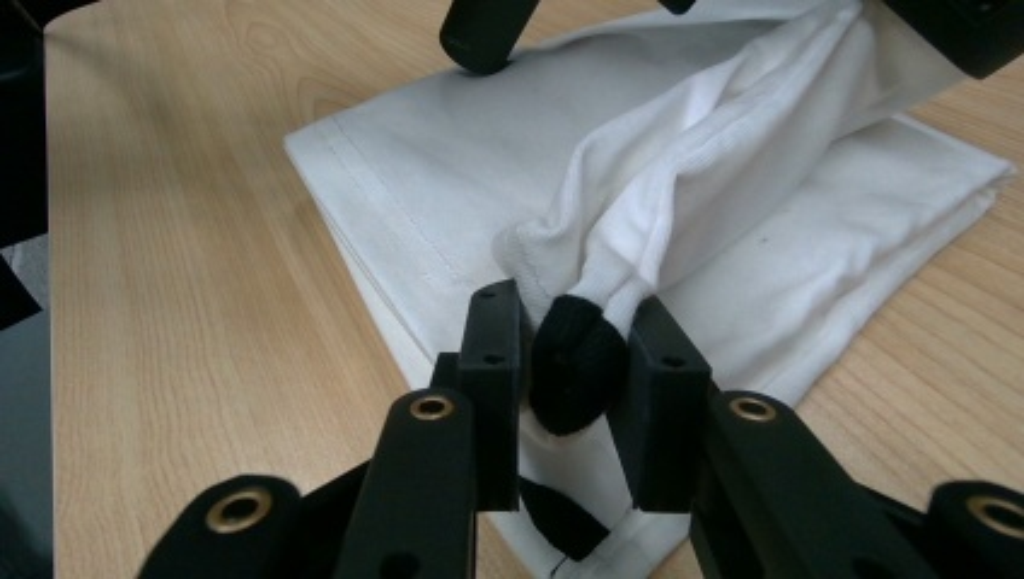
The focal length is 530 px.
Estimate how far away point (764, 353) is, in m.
0.121
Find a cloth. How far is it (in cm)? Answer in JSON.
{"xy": [679, 162], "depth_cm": 11.4}
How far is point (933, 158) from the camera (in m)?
0.172
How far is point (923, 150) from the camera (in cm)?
17.5
